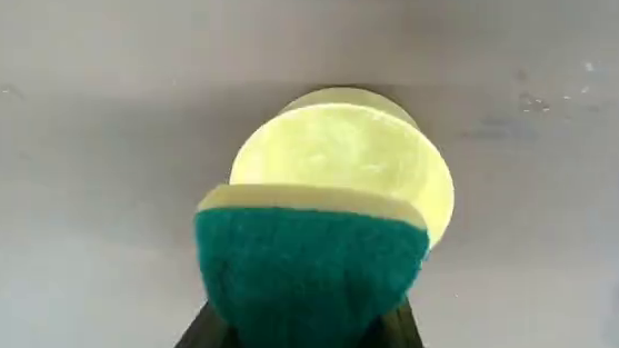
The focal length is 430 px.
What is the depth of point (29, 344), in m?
0.417
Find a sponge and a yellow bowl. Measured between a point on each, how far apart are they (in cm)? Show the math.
Sponge: at (302, 264), depth ≈ 11.3 cm
Yellow bowl: at (347, 138), depth ≈ 20.1 cm
Offset across the image ≈ 4.3 cm
Depth offset = 20.1 - 11.3 = 8.8 cm
Total distance = √(offset across the image² + depth offset²) = √(4.3² + 8.8²) = 9.8 cm
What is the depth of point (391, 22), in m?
0.214
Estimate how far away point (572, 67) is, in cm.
22.1
